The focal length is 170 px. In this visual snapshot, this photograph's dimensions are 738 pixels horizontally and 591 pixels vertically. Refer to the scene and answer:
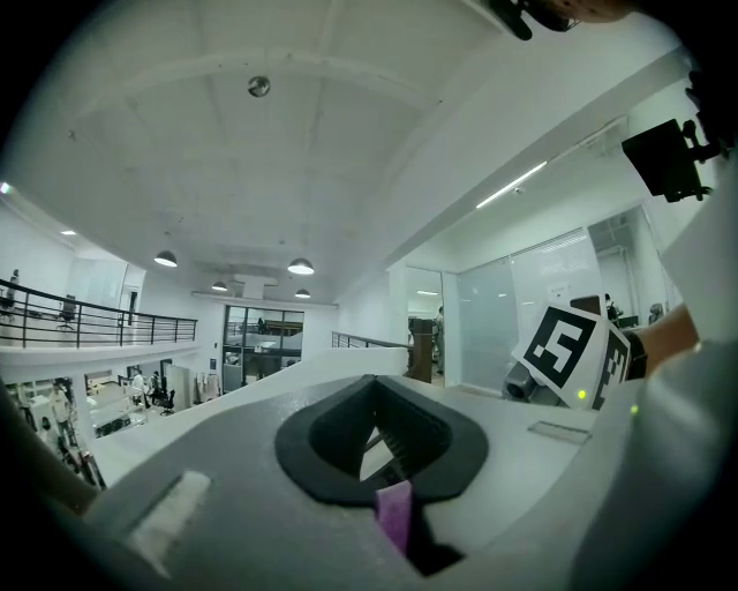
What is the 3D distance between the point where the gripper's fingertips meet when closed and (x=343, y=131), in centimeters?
288.3

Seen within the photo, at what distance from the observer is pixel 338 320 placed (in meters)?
7.309

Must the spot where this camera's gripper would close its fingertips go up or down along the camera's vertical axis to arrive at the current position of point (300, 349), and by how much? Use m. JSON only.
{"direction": "down", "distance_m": 2.429}

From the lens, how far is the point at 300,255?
5245mm

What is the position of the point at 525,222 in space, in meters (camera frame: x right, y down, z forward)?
(2.408, -1.075, 2.115)

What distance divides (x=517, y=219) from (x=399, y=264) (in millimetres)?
2152

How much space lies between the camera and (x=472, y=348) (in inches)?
118.63

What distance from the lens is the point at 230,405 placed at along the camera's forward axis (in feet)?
3.456

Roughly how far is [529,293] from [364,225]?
3218 mm

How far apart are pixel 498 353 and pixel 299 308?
658.9 centimetres

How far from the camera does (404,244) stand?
77.44 inches

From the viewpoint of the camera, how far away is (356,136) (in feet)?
6.480

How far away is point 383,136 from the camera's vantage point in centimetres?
196.0

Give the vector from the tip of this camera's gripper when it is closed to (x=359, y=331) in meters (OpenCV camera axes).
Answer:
(-0.329, 0.981, 4.160)

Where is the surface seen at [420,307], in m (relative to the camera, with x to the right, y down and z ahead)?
(0.912, 0.325, 3.221)

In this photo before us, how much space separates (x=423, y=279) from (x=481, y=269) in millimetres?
1125

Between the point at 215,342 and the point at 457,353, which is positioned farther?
the point at 215,342

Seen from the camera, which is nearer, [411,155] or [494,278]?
[411,155]

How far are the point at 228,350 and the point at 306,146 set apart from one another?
25.328ft

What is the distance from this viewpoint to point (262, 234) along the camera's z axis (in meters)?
4.041

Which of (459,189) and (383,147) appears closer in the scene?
(459,189)

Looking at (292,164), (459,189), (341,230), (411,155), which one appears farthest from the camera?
(341,230)

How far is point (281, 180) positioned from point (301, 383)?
3200 mm

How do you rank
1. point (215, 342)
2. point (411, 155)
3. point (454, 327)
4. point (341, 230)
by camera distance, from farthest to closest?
1. point (215, 342)
2. point (341, 230)
3. point (454, 327)
4. point (411, 155)

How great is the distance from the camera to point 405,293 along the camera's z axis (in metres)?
2.945

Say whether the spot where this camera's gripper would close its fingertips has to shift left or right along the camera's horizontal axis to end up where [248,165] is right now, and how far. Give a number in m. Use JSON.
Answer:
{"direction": "left", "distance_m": 2.067}

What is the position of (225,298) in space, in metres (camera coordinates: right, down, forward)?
(-5.685, 0.308, 5.594)
